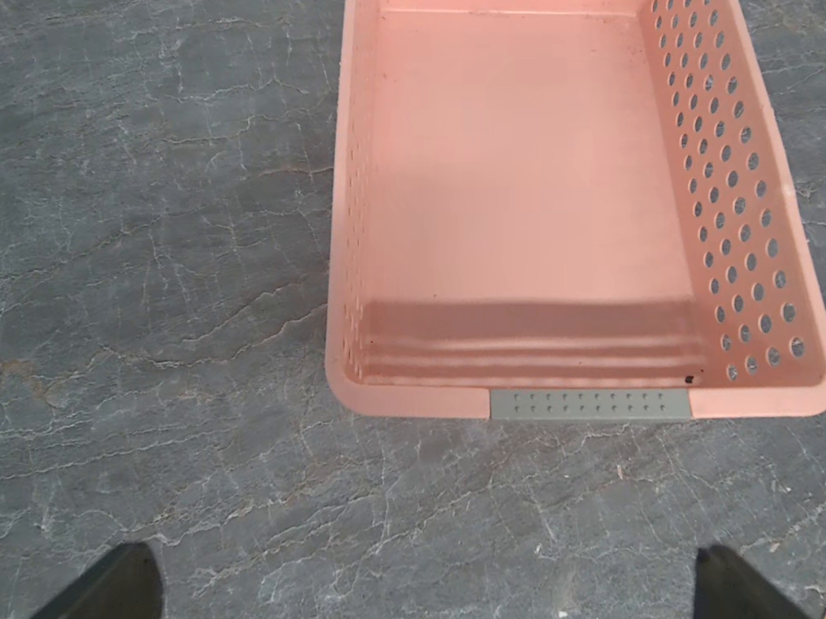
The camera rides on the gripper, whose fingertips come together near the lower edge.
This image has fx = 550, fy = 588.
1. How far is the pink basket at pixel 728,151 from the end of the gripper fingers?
~0.286 meters
